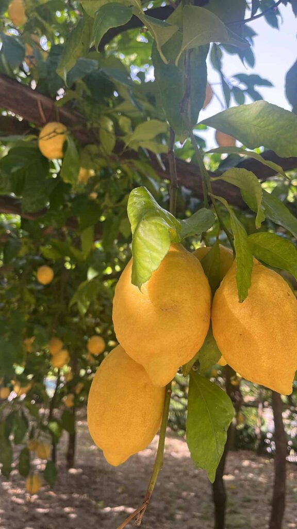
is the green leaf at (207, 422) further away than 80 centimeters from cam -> No.
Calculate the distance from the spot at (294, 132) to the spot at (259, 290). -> Approximately 15.1 centimeters.
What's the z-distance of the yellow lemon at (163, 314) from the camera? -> Approximately 52.7 centimeters.
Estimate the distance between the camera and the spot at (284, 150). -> Approximately 60.9 centimeters.
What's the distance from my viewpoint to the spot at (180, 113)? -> Approximately 67.3 centimeters.
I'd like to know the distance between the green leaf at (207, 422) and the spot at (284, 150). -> Approximately 25.3 centimeters.
